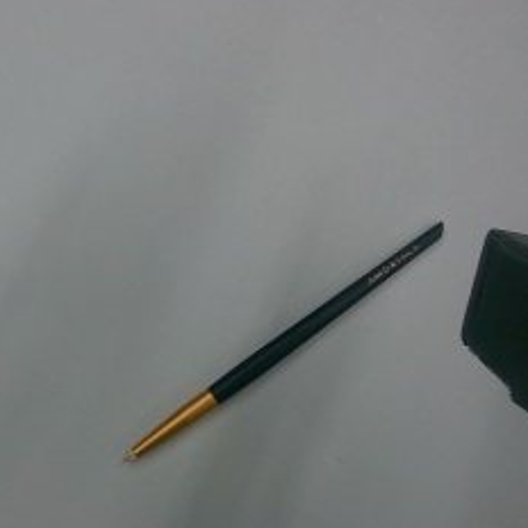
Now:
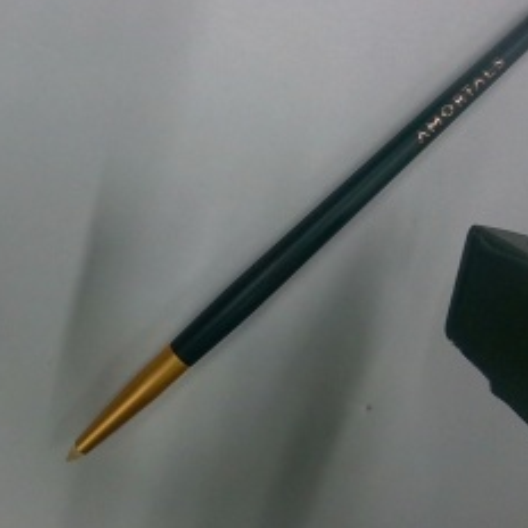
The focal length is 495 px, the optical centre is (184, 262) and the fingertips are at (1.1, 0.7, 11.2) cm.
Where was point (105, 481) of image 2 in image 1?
[147, 492]
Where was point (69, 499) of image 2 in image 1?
[116, 499]
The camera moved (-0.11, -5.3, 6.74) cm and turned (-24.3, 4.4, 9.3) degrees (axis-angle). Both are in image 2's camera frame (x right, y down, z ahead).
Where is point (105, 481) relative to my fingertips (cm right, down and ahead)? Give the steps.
In image 1: (147, 492)
Lens distortion: small
With the camera's turn undone = (147, 492) rotated by (24.3, -4.4, -9.3) degrees = (132, 274)
Disparity in y = 274 − 481 = -207 px
Pixels from centre = 274 − 262 = 12 px
Depth = (focal length × move down − pixels from centre × move ahead) / disparity = (495 × (-5.3) − 12 × 6.74) / (-207) = (-2623.5 − 80.88) / (-207) = -2704.38 / (-207) = 13.1 cm
Right of the camera = (x − centre x) × depth / focal length = (105 − 184) × 13.1 / 495 = -2.1 cm
Down from the camera = (y − centre y) × depth / focal length = (481 − 262) × 13.1 / 495 = 5.8 cm
Offset = (right, down, depth) − fingertips = (-2.1, 5.8, 13.1) − (1.1, 0.7, 11.2) = (-3.2, 5.1, 1.9) cm
Is that point where the fingertips would close? no
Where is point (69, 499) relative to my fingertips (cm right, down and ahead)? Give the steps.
In image 1: (116, 499)
Lens distortion: small
With the camera's turn undone = (116, 499) rotated by (24.3, -4.4, -9.3) degrees = (105, 285)
Disparity in y = 285 − 499 = -214 px
Pixels from centre = 285 − 262 = 23 px
Depth = (focal length × move down − pixels from centre × move ahead) / disparity = (495 × (-5.3) − 23 × 6.74) / (-214) = (-2623.5 − 155.02) / (-214) = -2778.52 / (-214) = 13.0 cm
Right of the camera = (x − centre x) × depth / focal length = (69 − 184) × 13.0 / 495 = -3.0 cm
Down from the camera = (y − centre y) × depth / focal length = (499 − 262) × 13.0 / 495 = 6.2 cm
Offset = (right, down, depth) − fingertips = (-3.0, 6.2, 13.0) − (1.1, 0.7, 11.2) = (-4.1, 5.5, 1.8) cm
Is that point where the fingertips would close? no
